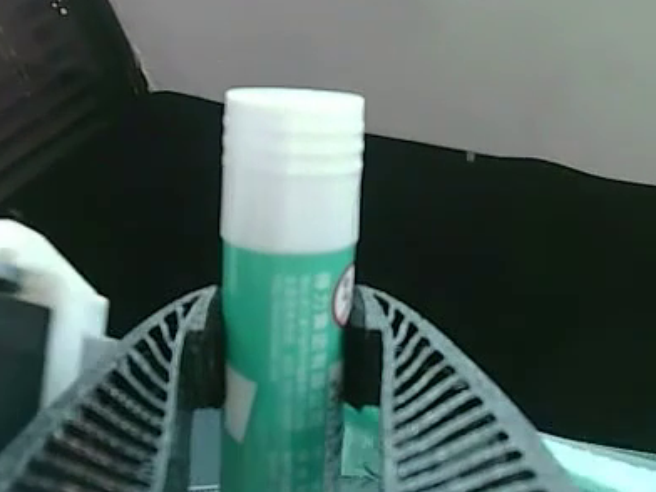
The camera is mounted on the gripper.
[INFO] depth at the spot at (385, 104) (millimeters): 532
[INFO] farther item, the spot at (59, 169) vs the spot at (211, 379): spot at (59, 169)
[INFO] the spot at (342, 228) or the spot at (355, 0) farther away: spot at (355, 0)
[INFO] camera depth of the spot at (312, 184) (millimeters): 119
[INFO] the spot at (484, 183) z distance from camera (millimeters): 527
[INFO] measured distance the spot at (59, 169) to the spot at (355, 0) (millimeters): 315
